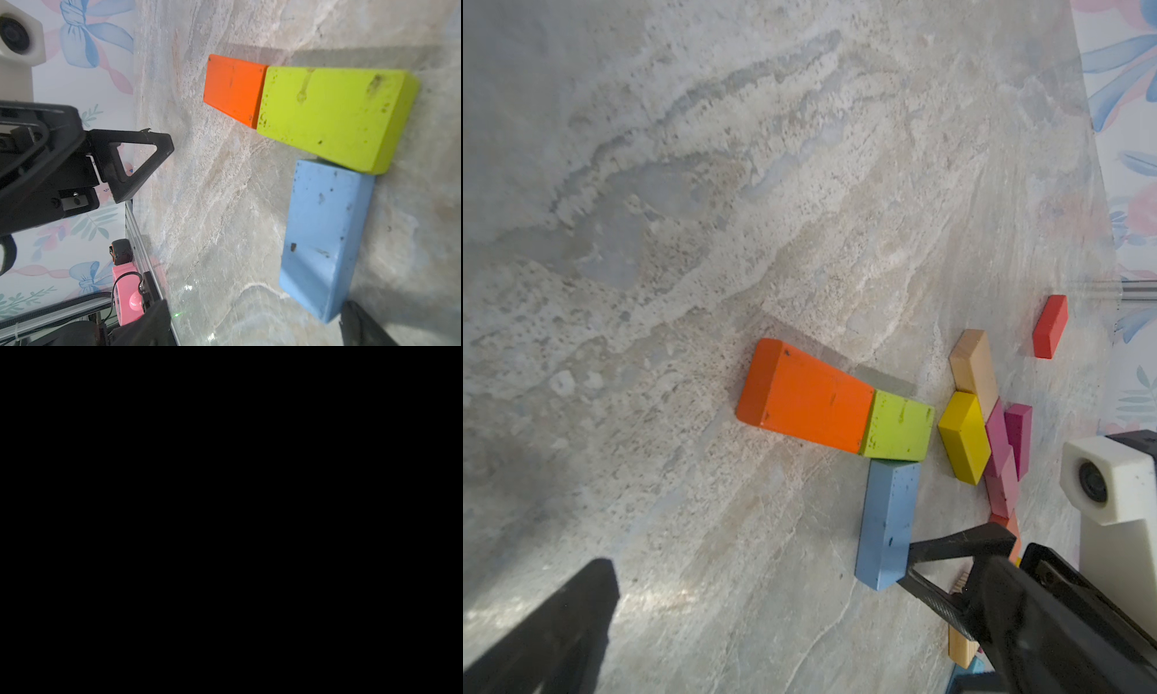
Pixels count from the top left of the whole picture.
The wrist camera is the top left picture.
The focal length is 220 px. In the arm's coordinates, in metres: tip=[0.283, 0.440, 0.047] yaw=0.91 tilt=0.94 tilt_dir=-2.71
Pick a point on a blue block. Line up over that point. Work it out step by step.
Blue block: at (325, 237)
Where the gripper would land: (285, 300)
Error right in the picture ≈ 0.021 m
Error up in the picture ≈ 0.034 m
Picture right, in the arm's axes = (cos(yaw), sin(yaw)) = (cos(0.91), sin(0.91)) = (0.614, 0.790)
Picture up, in the arm's axes = (-sin(yaw), cos(yaw)) = (-0.790, 0.614)
Move = error right × picture right + error up × picture up = 0.021 × (0.614, 0.790) + 0.034 × (-0.790, 0.614) = (-0.014, 0.037) m
Target = tip + move = (0.283, 0.440) + (-0.014, 0.037) = (0.269, 0.477) m
Distance to move = √((-0.014)² + 0.037²) = 0.040 m
Already lined up (within 0.02 m)? 0.040 ≥ 0.02, so no
